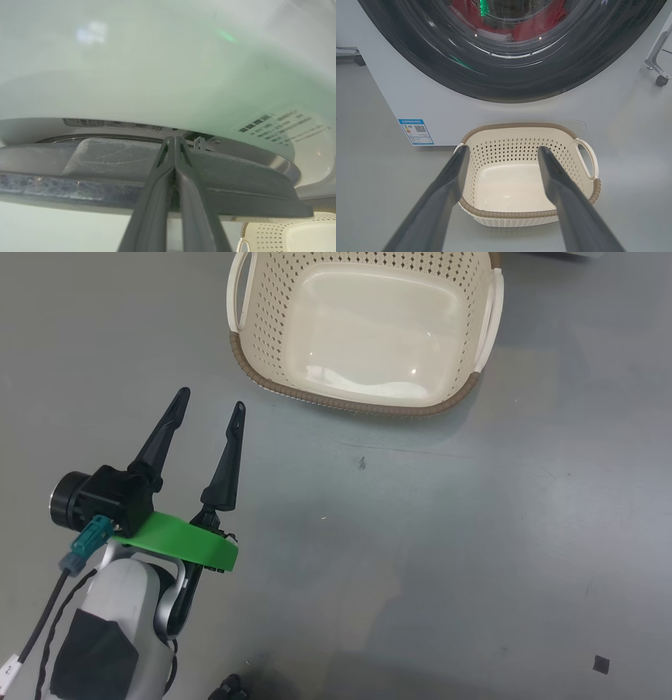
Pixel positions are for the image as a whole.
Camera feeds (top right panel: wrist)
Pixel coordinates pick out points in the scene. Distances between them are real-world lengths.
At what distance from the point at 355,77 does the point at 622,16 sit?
3.249ft

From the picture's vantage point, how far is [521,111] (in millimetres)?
407

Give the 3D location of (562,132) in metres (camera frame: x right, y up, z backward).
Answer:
(0.135, -0.014, -0.393)

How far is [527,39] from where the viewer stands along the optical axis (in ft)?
1.064

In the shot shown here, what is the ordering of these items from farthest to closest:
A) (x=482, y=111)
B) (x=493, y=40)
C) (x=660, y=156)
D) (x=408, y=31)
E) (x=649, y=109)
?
(x=649, y=109) → (x=660, y=156) → (x=482, y=111) → (x=493, y=40) → (x=408, y=31)

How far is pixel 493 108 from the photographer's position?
0.392 metres

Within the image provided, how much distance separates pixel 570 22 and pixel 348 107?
766 mm

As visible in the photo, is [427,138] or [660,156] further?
[660,156]

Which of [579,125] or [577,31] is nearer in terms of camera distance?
[577,31]

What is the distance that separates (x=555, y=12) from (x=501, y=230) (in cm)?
46.0

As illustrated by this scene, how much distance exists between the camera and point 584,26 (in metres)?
0.290

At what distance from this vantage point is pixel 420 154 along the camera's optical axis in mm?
505

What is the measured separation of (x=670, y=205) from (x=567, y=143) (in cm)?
39.9

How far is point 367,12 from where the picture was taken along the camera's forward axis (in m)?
0.229

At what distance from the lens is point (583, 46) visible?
0.956 ft

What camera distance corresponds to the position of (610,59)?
29.2cm

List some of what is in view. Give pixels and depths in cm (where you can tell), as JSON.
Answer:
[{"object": "machine", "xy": [388, 87], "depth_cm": 32.3}, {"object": "wheeled frame leg", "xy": [663, 74], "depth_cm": 84.2}, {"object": "blue label", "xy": [416, 131], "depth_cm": 40.8}, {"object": "red clothes", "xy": [541, 26], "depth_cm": 31.8}, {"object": "door", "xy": [506, 80], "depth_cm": 31.2}, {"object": "basket", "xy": [510, 213]}]

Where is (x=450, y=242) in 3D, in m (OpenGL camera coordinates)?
(-0.115, -0.251, -0.355)
